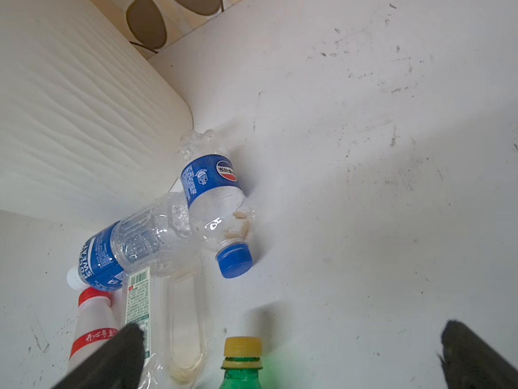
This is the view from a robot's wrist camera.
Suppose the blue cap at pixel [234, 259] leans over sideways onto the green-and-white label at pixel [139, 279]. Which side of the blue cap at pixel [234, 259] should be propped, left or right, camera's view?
left
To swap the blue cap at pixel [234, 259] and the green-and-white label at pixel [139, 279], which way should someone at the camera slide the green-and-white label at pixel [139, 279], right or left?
right
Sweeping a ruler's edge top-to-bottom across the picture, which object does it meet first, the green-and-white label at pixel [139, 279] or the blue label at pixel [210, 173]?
the blue label
